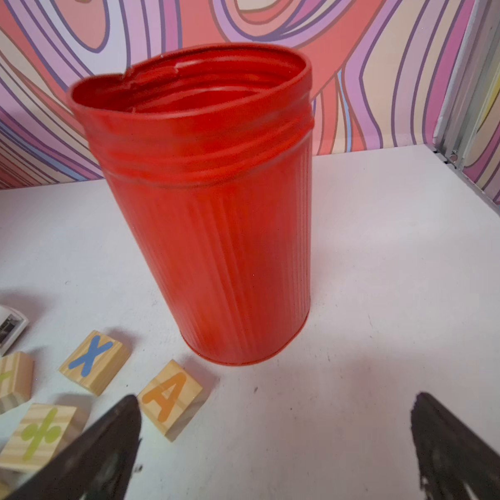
Q: Compared with the red cup, does the division-sign block at pixel column 52, row 424 have more room between it and the photo's top edge?
A: Yes
Q: Suppose the camera faces due south. Is the division-sign block at pixel column 52, row 424 on the east or west side of the red cup?
A: East
Q: If the photo were cut vertically halfway between the red cup and the division-sign block at pixel column 52, row 424, would the red cup be on the right or left piece?
A: Right
